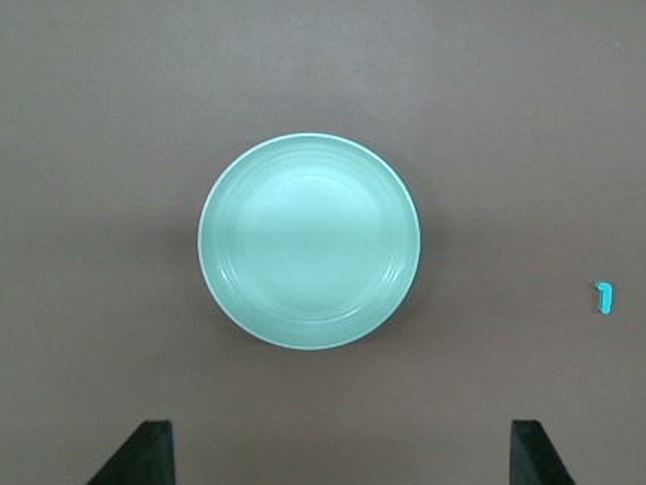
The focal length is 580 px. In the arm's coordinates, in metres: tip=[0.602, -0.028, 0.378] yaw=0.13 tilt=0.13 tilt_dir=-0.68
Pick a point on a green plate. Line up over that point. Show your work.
Green plate: pixel (310, 222)
Spot straight below the gripper: (332, 209)
Offset right in the image ≈ -0.021 m
Offset up in the image ≈ -0.011 m
Image right, in the arm's axes = (cos(yaw), sin(yaw)) = (cos(0.13), sin(0.13)) = (0.992, 0.130)
Image up, in the arm's axes = (-sin(yaw), cos(yaw)) = (-0.130, 0.992)
Move = offset right × image right + offset up × image up = -0.021 × (0.992, 0.130) + (-0.011) × (-0.130, 0.992) = (-0.019, -0.014) m
New position = tip + move = (0.602, -0.028) + (-0.019, -0.014) = (0.583, -0.042) m
Length of the move = √((-0.019)² + (-0.014)²) = 0.024 m
Lined up already (within 0.02 m)? 0.024 ≥ 0.02, so no
